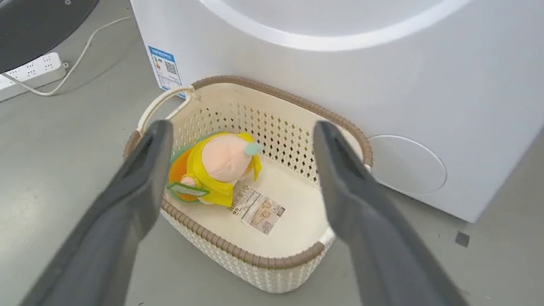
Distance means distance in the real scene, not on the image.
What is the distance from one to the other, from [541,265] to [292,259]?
37.5 cm

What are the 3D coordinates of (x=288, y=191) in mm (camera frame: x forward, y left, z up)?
(591, -25, -61)

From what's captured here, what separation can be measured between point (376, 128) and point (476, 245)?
0.740 feet

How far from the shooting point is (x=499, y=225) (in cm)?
56.3

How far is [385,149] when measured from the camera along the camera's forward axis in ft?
1.663

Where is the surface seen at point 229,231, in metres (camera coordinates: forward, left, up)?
(0.546, 0.065, -0.117)

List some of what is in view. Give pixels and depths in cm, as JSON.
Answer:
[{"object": "white washing machine", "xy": [349, 35], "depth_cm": 42.4}, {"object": "white power strip", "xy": [8, 87], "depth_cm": 78.7}]

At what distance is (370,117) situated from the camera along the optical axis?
479mm

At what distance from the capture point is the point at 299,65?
18.89 inches

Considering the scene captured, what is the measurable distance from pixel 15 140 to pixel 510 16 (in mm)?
859

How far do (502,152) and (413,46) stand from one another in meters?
0.156

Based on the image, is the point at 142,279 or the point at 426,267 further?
the point at 142,279

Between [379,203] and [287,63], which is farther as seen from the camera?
[287,63]

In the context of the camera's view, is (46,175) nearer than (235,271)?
No

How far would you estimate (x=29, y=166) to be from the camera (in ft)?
2.152

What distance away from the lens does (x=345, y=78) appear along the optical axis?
0.454m

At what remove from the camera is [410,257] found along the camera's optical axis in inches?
2.86

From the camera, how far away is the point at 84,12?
453mm
